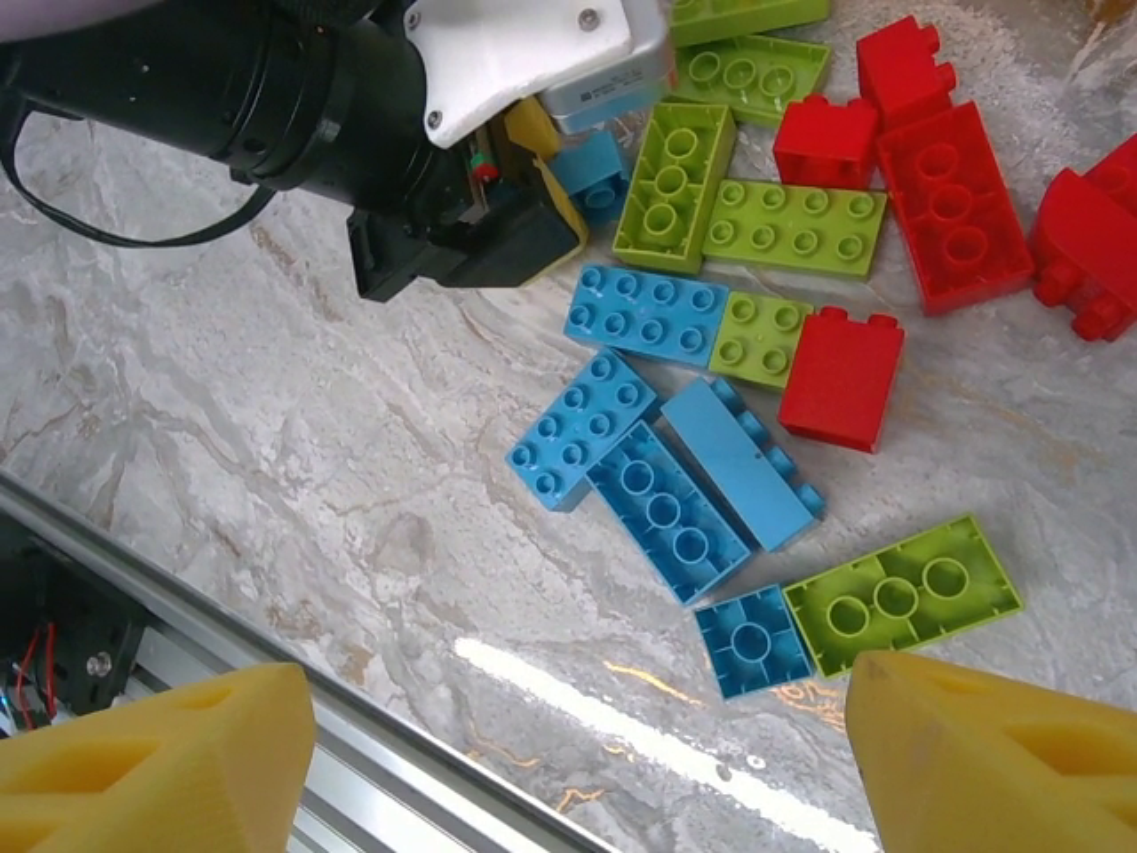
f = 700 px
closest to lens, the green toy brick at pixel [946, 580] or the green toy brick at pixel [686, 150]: the green toy brick at pixel [946, 580]
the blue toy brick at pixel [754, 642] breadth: 1.2 inches
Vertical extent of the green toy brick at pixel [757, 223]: 0.6 inches
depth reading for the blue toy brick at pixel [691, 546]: 10.0 inches
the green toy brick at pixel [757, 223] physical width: 1.3 inches
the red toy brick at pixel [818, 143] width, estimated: 1.3 inches
